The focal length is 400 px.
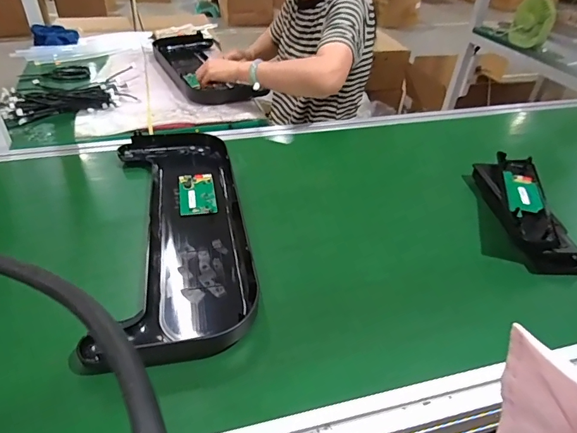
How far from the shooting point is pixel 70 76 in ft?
3.71

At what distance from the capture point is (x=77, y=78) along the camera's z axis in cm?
112.4

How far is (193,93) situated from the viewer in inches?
40.24

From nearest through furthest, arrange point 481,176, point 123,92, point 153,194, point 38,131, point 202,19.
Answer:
point 153,194 < point 481,176 < point 38,131 < point 123,92 < point 202,19

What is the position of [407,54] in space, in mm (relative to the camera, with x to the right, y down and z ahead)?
(725, -992, 2503)

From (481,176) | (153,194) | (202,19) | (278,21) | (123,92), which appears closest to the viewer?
(153,194)

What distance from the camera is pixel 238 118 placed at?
0.94m

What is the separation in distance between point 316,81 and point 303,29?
0.29 metres

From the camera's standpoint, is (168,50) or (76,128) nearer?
(76,128)

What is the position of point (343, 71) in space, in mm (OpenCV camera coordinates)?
(120, -318, 888)

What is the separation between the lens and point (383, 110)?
247.8 cm

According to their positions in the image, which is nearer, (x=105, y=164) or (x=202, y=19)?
(x=105, y=164)

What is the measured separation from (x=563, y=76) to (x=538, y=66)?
100 millimetres

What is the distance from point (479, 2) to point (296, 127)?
132.1 cm

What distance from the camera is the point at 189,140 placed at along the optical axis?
2.557 feet

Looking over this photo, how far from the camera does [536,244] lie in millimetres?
609

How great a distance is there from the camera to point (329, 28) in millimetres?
916

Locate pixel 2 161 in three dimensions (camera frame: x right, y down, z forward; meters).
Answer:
(-0.553, -0.107, 0.738)

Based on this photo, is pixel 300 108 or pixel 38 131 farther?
pixel 300 108

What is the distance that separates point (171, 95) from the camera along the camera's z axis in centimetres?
99.6

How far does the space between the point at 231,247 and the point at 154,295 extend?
140 mm

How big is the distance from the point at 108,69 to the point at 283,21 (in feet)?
1.77

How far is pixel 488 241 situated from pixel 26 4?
1501 mm
